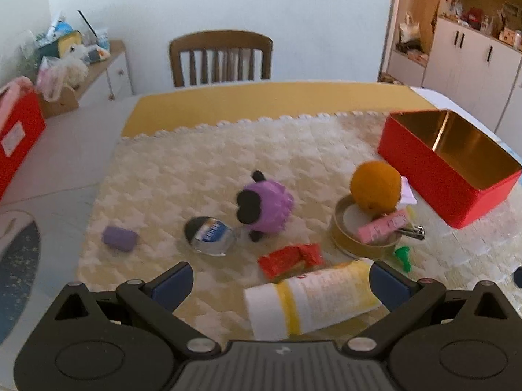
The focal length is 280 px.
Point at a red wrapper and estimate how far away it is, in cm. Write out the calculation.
Pixel: (290, 259)
Edges: (261, 269), (320, 250)
Apparent size = sqrt((320 - 261)^2 + (269 - 250)^2) = 62 px
Real size ≈ 5.6 cm
Distance = focal length * real size / apparent size = 280 * 5.6 / 62 = 25.3 cm
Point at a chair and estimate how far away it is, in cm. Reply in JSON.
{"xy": [220, 57], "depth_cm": 108.2}
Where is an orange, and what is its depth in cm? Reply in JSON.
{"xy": [376, 185], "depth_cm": 24.6}
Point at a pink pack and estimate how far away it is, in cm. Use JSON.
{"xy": [383, 226], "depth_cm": 23.9}
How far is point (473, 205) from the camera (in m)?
0.262
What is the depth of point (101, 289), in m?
0.211
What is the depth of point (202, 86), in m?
0.551
